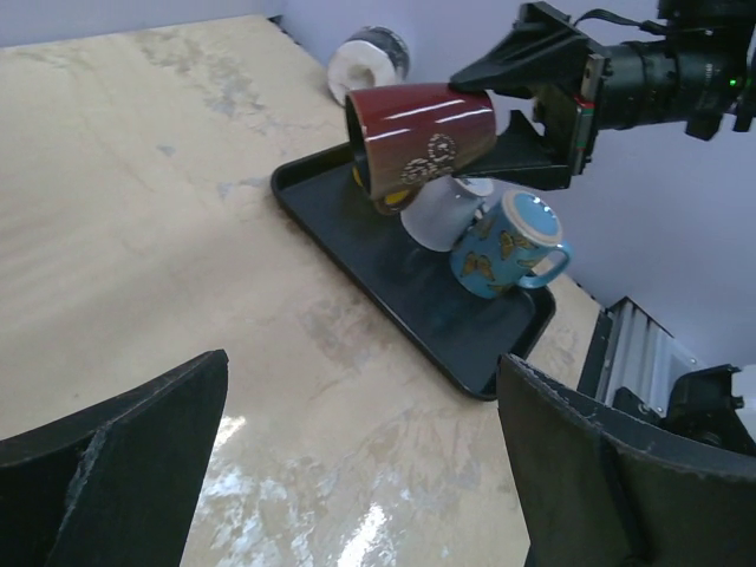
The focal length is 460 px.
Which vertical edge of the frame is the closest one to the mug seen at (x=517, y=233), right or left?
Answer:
right
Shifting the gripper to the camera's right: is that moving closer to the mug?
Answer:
yes
